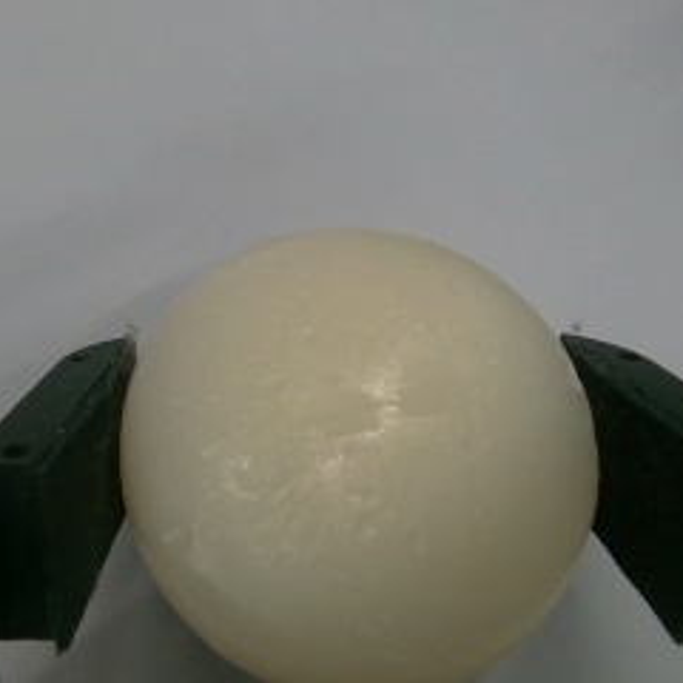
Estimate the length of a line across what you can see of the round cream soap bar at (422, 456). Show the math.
True span ≈ 6.1 cm
Edge pixels: (123, 456), (596, 456)
Apparent span = 596 - 123 = 473 px
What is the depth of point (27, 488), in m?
0.06
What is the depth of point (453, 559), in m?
0.07
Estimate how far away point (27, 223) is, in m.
0.13
